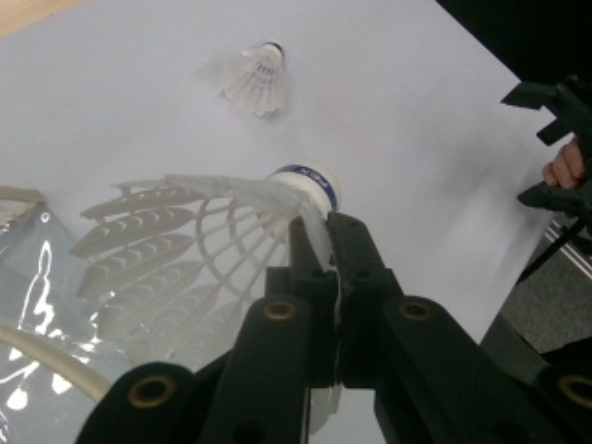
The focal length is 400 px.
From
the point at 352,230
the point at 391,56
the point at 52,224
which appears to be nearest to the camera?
the point at 352,230

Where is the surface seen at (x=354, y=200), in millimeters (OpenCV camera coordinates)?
(57, -21, 396)

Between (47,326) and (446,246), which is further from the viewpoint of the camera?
(446,246)

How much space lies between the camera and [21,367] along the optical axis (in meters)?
0.267

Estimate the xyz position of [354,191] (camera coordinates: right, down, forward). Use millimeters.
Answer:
(57, -30, 399)

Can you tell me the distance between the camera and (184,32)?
0.396 m

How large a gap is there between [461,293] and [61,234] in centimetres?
36.3

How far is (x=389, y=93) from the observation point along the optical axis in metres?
0.455

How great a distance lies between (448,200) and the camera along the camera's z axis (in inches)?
17.04

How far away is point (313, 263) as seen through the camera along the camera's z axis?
91 millimetres

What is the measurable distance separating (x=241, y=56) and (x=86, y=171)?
0.629 ft

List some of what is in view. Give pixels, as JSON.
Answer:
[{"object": "blue-banded cork", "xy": [306, 182]}]

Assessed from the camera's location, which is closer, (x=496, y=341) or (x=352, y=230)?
(x=352, y=230)

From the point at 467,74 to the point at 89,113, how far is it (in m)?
0.432

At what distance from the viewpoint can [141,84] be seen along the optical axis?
36.4cm

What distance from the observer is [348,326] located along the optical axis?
80 mm

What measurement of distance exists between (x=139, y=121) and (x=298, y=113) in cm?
15.4

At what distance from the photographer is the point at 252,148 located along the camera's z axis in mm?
379
